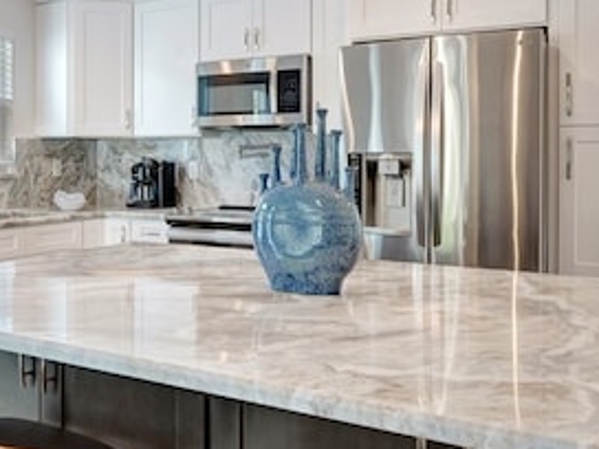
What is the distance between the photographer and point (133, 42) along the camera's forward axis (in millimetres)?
4503

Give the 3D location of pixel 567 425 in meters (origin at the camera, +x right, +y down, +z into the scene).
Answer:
(0.31, 0.24, 0.89)

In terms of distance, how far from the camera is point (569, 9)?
3.20m

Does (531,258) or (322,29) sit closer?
(531,258)

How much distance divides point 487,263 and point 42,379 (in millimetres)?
2140

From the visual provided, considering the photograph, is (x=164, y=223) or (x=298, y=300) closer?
(x=298, y=300)

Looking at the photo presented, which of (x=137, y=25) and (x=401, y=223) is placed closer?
(x=401, y=223)

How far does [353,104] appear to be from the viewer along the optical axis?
3.47 meters

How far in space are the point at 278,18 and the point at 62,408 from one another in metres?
3.03

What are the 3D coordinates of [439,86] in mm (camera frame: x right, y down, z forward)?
(636, -644, 3234)

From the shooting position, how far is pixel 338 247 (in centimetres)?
158

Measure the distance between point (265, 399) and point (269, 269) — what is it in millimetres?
662

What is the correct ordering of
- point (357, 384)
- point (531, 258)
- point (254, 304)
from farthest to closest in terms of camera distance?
point (531, 258) > point (254, 304) > point (357, 384)

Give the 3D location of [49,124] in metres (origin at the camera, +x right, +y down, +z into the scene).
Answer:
(-1.68, -0.67, 4.44)

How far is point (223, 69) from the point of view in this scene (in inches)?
164

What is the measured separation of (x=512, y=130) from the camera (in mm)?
3103

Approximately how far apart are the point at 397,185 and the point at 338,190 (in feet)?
6.20

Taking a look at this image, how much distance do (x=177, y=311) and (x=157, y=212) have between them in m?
2.87

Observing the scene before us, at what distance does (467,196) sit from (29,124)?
2.91 m

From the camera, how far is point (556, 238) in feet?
10.7

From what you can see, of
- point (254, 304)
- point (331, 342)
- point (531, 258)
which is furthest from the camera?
point (531, 258)

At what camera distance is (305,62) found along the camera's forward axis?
398cm

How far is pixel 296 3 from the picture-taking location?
403 centimetres
